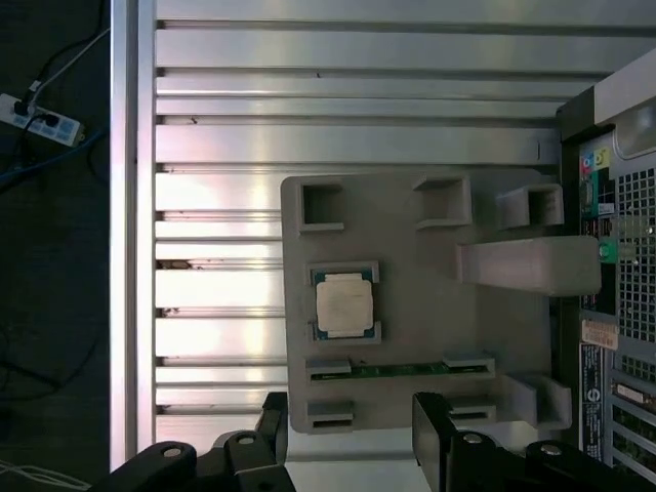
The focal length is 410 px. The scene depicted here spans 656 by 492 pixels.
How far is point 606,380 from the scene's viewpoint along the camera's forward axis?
1.037 ft

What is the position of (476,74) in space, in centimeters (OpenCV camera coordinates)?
(12.7, -15.0, 34.0)

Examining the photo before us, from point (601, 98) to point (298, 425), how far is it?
12.85 inches

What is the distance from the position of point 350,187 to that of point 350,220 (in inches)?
1.07

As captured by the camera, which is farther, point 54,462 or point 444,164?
point 54,462

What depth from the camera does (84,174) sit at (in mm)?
1118

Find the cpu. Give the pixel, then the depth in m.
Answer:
(344, 305), 0.312 m

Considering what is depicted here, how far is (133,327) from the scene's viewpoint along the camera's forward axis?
0.331m

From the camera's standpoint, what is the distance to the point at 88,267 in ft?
3.665

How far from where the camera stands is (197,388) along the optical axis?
0.331 metres

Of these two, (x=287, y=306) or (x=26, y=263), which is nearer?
(x=287, y=306)

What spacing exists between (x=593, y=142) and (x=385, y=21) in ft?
0.630

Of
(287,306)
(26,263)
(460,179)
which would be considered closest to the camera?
(460,179)

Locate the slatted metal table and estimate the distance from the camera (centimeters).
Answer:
(306, 124), 33.5 centimeters

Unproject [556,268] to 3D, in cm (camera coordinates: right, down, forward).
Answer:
(11.0, 0.8, 19.2)

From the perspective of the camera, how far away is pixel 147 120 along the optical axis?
1.082 ft

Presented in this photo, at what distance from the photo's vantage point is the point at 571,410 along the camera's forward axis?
0.293m

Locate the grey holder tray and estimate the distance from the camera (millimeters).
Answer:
(410,255), 329 millimeters

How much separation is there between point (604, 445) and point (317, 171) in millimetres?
319

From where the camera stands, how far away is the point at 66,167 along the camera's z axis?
3.663ft
